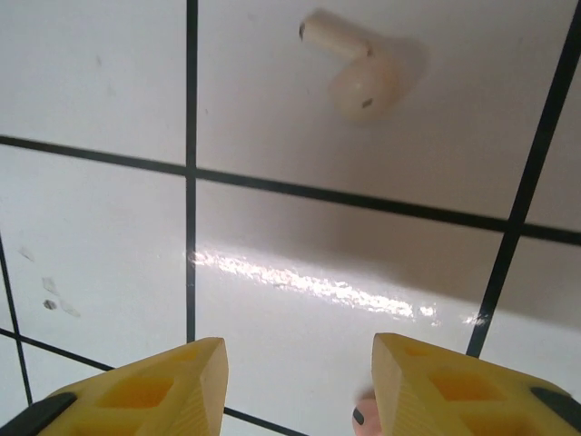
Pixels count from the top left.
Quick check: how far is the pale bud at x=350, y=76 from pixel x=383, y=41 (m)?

0.014 metres

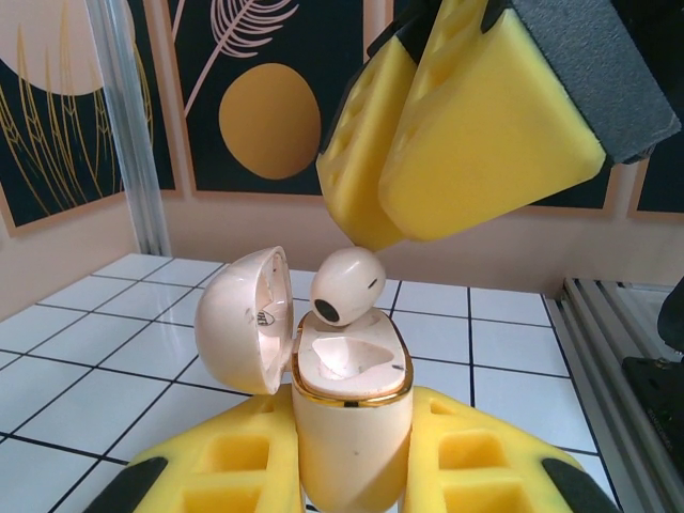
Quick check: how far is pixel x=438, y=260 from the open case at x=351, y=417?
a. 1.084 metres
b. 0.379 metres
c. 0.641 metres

c

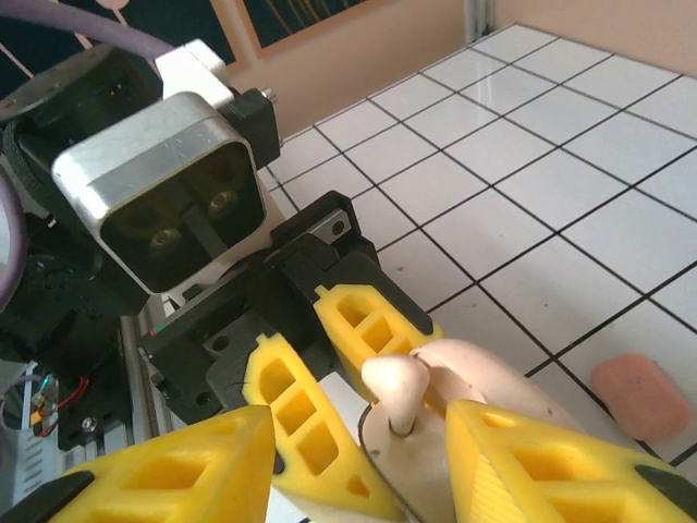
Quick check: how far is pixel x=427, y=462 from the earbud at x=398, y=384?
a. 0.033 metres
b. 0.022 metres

b

